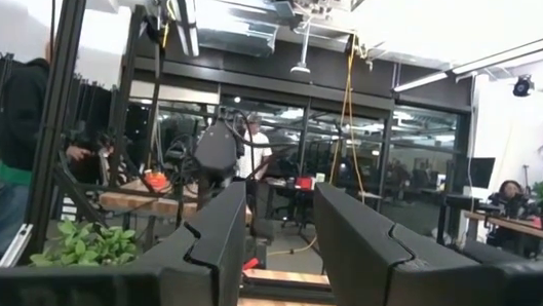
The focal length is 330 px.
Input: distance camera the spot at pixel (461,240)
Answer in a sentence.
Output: It's roughly 360 centimeters from the lens.
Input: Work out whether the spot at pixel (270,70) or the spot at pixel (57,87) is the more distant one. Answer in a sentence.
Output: It's the spot at pixel (270,70).
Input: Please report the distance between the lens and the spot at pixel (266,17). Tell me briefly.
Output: Somewhere near 373 centimeters.
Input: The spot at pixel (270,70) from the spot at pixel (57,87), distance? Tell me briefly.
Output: Around 410 centimeters, point to point.
